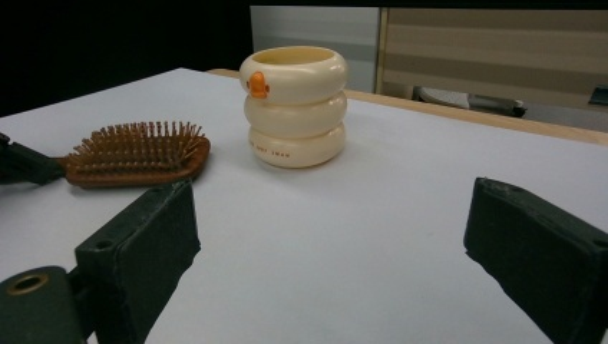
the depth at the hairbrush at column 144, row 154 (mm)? Approximately 291 mm.
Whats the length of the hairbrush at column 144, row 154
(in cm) That's around 15.2 cm.
